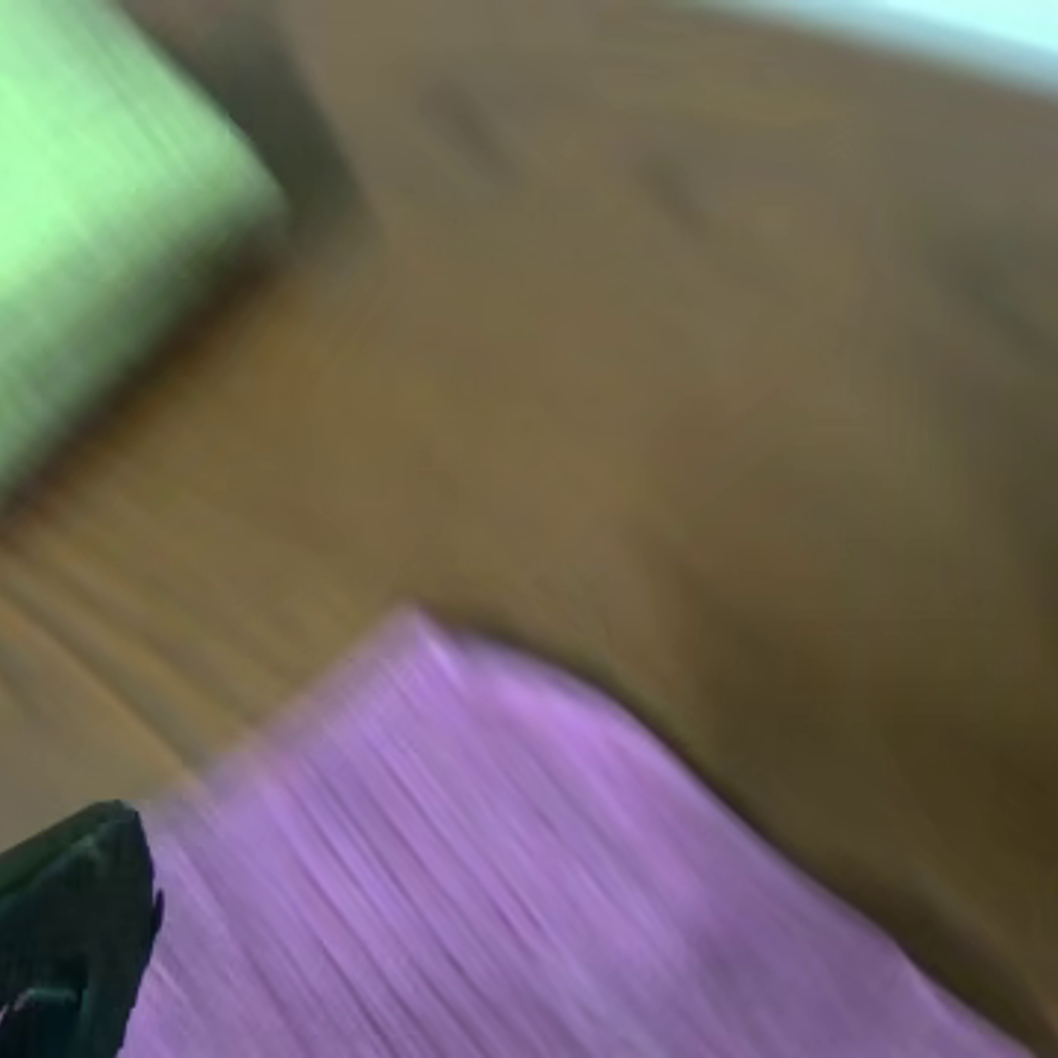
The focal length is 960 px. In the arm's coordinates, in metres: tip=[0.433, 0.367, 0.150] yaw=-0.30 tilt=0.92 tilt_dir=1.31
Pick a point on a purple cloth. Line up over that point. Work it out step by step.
Purple cloth: pixel (465, 880)
Going straight down, the gripper lands at: (627, 971)
Error right in the image ≈ -0.041 m
Error up in the image ≈ 0.021 m
Image right, in the arm's axes = (cos(yaw), sin(yaw)) = (cos(-0.30), sin(-0.30)) = (0.955, -0.296)
Image up, in the arm's axes = (-sin(yaw), cos(yaw)) = (0.296, 0.955)
Move = error right · image right + error up · image up = -0.041 · (0.955, -0.296) + 0.021 · (0.296, 0.955) = (-0.033, 0.032) m
Target = tip + move = (0.433, 0.367) + (-0.033, 0.032) = (0.400, 0.399) m
Distance to move = √((-0.033)² + 0.032²) = 0.046 m
Lined up before the move (within 0.02 m)? 0.046 ≥ 0.02, so no
